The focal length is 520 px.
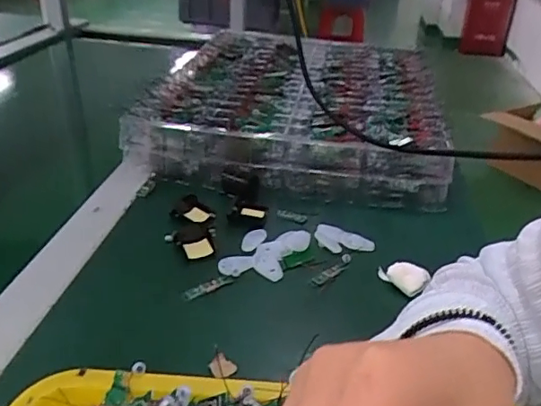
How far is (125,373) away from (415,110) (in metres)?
0.540

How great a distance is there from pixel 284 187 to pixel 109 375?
0.350 meters

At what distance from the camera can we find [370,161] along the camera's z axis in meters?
0.618

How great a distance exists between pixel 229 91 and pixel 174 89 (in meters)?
0.082

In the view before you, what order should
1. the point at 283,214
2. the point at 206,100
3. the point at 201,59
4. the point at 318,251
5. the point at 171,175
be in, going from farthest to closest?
the point at 201,59, the point at 206,100, the point at 171,175, the point at 283,214, the point at 318,251

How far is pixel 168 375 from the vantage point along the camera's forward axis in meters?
0.351

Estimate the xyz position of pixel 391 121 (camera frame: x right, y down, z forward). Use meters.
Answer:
(0.159, -0.107, 0.680)

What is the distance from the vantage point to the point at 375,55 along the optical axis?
38.14 inches

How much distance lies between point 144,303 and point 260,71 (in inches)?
21.48

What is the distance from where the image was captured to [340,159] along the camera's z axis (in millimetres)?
622

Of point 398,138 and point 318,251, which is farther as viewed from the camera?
point 398,138

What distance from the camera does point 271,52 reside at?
970mm

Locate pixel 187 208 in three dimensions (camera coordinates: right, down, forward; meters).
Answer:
(-0.091, 0.006, 0.585)

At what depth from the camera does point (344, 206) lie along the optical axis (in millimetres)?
617

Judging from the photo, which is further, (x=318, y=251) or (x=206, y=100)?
(x=206, y=100)

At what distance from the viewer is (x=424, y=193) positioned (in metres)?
0.613

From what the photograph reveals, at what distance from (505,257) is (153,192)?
41.5cm

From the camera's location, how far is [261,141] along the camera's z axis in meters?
0.624

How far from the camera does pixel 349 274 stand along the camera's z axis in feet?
1.653

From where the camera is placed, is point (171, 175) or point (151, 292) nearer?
point (151, 292)

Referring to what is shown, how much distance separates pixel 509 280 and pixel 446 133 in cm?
34.3

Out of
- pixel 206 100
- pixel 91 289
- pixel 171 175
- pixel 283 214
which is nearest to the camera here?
pixel 91 289

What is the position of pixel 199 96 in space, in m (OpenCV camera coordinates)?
(-0.102, -0.154, 0.761)
